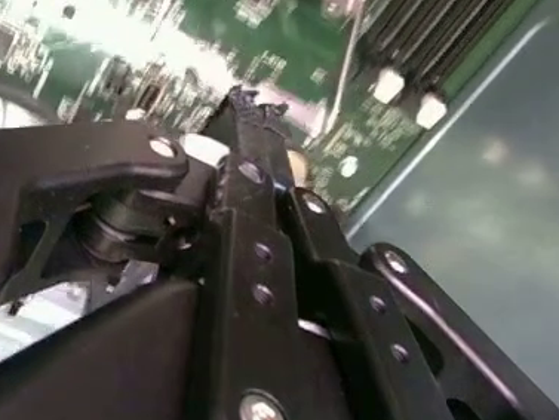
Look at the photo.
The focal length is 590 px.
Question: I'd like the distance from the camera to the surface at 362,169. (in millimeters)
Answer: That's 254 millimeters.

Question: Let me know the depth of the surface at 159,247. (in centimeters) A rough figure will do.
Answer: About 11 centimeters.

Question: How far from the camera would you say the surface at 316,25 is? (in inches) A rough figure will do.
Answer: Somewhere near 8 inches.

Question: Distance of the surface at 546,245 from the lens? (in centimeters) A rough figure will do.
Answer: It's roughly 18 centimeters from the lens.

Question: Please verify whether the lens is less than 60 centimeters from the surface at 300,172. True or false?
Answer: True

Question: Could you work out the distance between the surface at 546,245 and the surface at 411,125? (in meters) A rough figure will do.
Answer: 0.08 meters or so.

